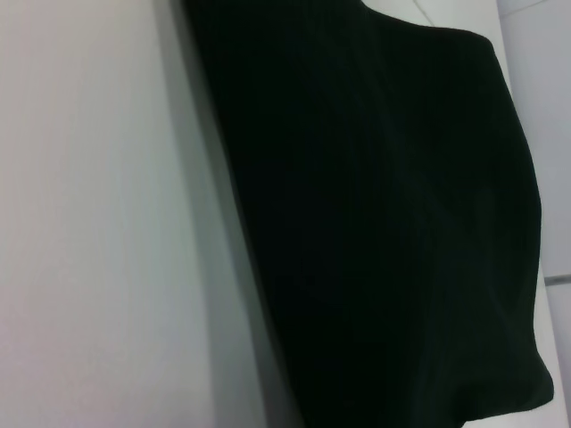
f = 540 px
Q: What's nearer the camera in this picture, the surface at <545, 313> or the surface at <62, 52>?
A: the surface at <62, 52>
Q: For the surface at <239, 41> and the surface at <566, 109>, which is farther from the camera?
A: the surface at <566, 109>
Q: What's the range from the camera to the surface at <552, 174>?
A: roughly 700 mm
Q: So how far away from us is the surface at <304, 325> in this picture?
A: roughly 196 mm
